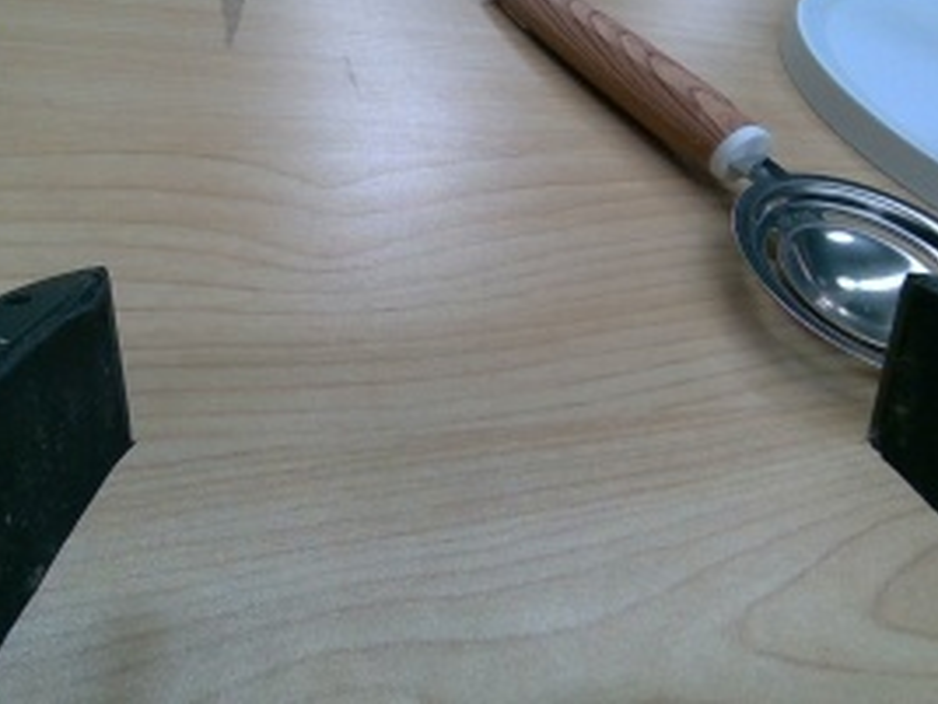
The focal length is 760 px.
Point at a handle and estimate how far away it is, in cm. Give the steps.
Pixel: (652, 89)
Edge pixels: (606, 93), (646, 44)
Span in pixels = sqrt((646 - 606)^2 + (93 - 44)^2) = 63 px
Physical span ≈ 1.8 cm
Depth = focal length * physical span / span in pixels = 760 * 1.8 / 63 = 21.7 cm
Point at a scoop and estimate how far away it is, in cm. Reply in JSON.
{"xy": [834, 239], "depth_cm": 18.9}
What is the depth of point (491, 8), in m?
0.27
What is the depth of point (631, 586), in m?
0.13
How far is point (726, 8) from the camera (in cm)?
31.4
